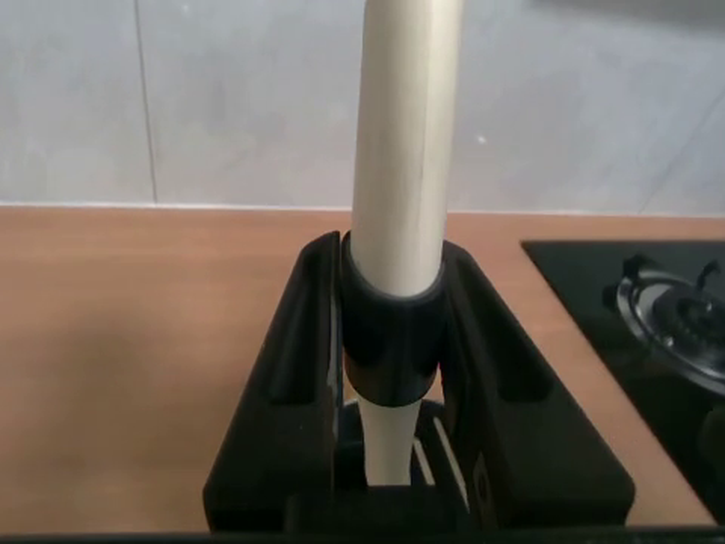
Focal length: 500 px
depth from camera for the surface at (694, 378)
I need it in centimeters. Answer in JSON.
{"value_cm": 54.4}
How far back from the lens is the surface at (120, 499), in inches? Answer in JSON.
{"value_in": 14.0}
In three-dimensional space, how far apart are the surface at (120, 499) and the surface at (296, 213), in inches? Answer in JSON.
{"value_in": 15.9}
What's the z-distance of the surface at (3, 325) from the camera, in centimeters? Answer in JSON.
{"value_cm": 43.7}
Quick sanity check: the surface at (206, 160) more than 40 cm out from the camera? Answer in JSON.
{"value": true}
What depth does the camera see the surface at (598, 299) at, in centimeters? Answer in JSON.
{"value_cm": 62.9}
